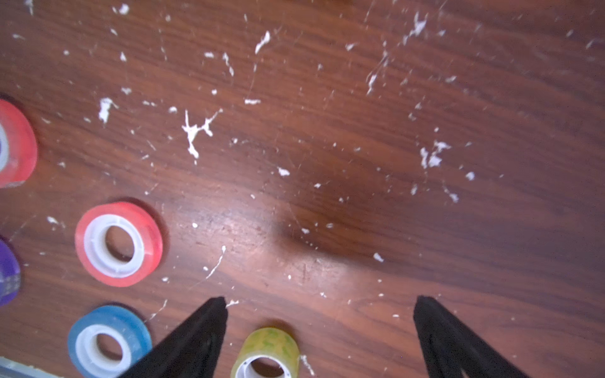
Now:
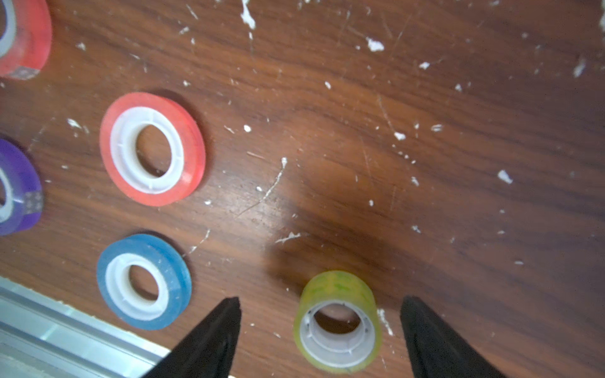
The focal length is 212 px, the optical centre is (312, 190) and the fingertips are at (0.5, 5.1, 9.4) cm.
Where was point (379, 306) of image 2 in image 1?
[302, 353]
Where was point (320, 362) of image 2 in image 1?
out of view
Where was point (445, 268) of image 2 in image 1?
[347, 322]
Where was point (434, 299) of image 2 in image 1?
[342, 345]
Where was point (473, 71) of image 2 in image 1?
[349, 189]
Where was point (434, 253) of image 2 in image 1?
[338, 312]
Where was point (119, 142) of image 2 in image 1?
[91, 238]
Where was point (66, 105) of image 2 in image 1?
[46, 207]
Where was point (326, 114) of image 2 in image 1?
[253, 216]
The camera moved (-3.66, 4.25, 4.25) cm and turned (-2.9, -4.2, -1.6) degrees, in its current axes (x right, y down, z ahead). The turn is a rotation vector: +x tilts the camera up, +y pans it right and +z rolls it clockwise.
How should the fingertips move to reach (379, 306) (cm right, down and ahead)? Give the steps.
Same point in image 1: (302, 353)
Lens distortion: small
Corrected for the turn = (302, 353) rotated by (2.9, 4.2, 1.6) degrees = (313, 336)
Parallax in x = 313 - 379 = -66 px
Pixels from centre = 313 - 312 = 1 px
Depth = (focal length * move right - pixels from centre * move ahead) / parallax = (212 * (-3.66) - 1 * 4.25) / (-66) = (-775.92 - 4.25) / (-66) = -780.17 / (-66) = 11.8 cm
Right of the camera: about 3.7 cm
Down from the camera: about 6.0 cm
From the fingertips = (right, down, depth) - fingertips = (3.7, 6.0, 11.8) - (0.5, 5.1, 9.4) = (3.2, 0.9, 2.4) cm
Between the fingers? no
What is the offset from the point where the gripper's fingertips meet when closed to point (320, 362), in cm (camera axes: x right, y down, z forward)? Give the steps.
Same point in image 1: out of view, so can't triangulate
Depth: about 11.0 cm
Right of the camera: about 0.4 cm
Down from the camera: about 8.3 cm
From the fingertips = (right, down, depth) - fingertips = (0.4, 8.3, 11.0) - (0.5, 5.1, 9.4) = (-0.1, 3.2, 1.6) cm
Between the fingers? no
